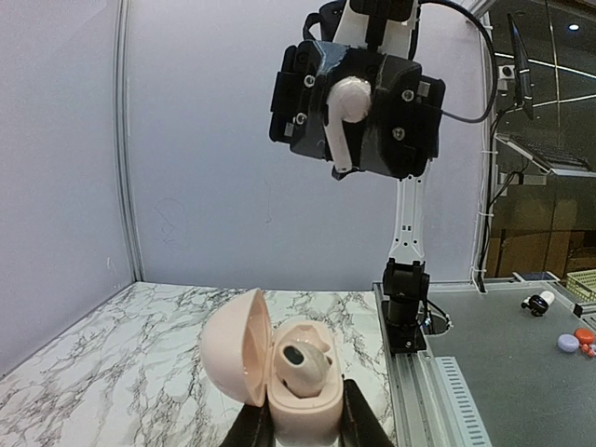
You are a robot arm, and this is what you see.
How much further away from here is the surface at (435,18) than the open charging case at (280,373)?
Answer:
Estimated 55.2cm.
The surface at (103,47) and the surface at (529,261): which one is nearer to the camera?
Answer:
I'd say the surface at (103,47).
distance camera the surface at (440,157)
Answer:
Somewhere near 71.8cm.
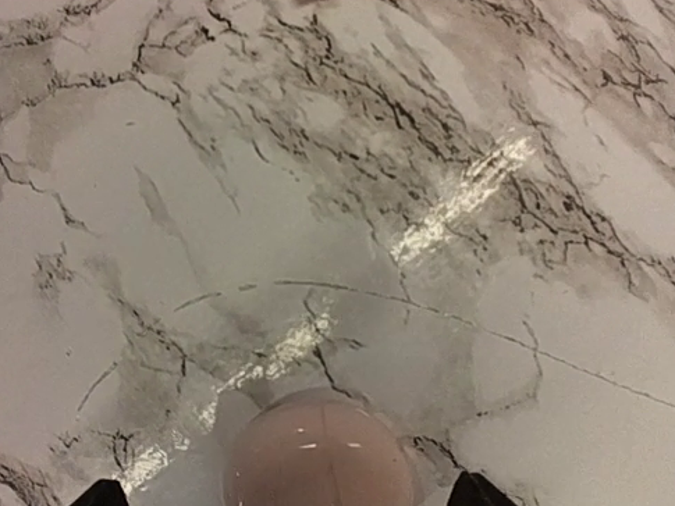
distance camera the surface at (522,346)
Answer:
Somewhere near 12.4cm.
